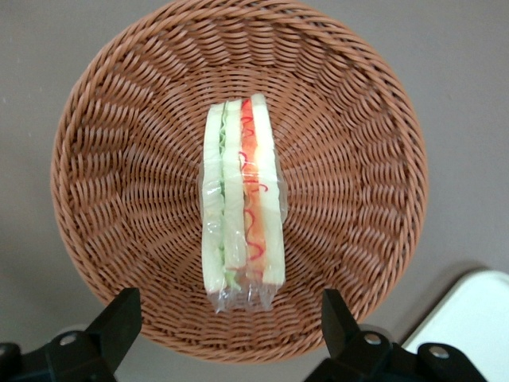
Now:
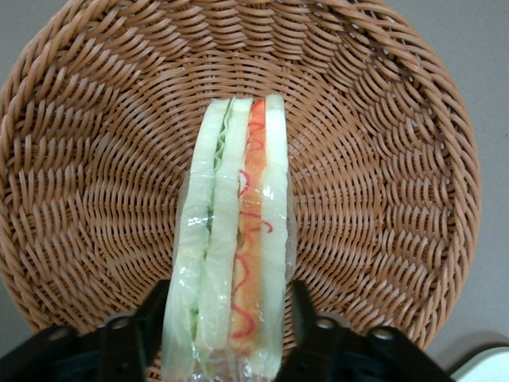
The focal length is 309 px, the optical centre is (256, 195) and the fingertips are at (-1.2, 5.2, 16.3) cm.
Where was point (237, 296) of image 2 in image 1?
[249, 235]
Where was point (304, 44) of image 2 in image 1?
[274, 52]
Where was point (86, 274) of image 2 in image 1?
[133, 257]
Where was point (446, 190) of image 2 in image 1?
[398, 145]
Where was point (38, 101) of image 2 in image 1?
[84, 126]
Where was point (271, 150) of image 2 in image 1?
[260, 134]
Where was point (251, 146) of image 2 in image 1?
[245, 134]
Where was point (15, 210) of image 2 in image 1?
[77, 211]
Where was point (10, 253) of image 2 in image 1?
[79, 243]
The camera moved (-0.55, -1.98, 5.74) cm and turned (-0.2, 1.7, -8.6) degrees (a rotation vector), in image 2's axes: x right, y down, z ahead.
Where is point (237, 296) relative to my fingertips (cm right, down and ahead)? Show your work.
Match in image 1: (249, 235)
Lens distortion: small
With the camera's turn undone = (249, 235) rotated by (0.2, -1.7, 8.6) degrees = (234, 232)
Disparity in y = 232 − 296 = -64 px
Pixels from centre = 232 − 195 = 37 px
Depth = (focal length × move down − pixels from centre × move ahead) / disparity = (309 × (-1.98) − 37 × 5.74) / (-64) = (-611.82 − 212.38) / (-64) = -824.2 / (-64) = 12.9 cm
Right of the camera = (x − centre x) × depth / focal length = (237 − 256) × 12.9 / 309 = -0.8 cm
Down from the camera = (y − centre y) × depth / focal length = (296 − 195) × 12.9 / 309 = 4.2 cm
From the fingertips = (right, down, depth) − fingertips = (-0.8, 4.2, 12.9) − (-1.2, 5.2, 16.3) = (0.4, -1.0, -3.4) cm
Is that point where the fingertips would close? maybe
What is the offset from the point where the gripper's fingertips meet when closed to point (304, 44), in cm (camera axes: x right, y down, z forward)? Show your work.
Match in image 1: (274, 52)
Lens distortion: small
With the camera's turn undone = (274, 52) rotated by (0.2, -1.7, 8.6) degrees = (286, 55)
Disparity in x = 286 − 304 = -18 px
Pixels from centre = 286 − 256 = 30 px
Depth = (focal length × move right − pixels from centre × move ahead) / disparity = (309 × (-0.55) − 30 × 5.74) / (-18) = (-169.95 − 172.2) / (-18) = -342.15 / (-18) = 19.0 cm
Right of the camera = (x − centre x) × depth / focal length = (304 − 256) × 19.0 / 309 = 3.0 cm
Down from the camera = (y − centre y) × depth / focal length = (44 − 195) × 19.0 / 309 = -9.3 cm
From the fingertips = (right, down, depth) − fingertips = (3.0, -9.3, 19.0) − (-1.2, 5.2, 16.3) = (4.2, -14.5, 2.7) cm
Is that point where the fingertips would close? no
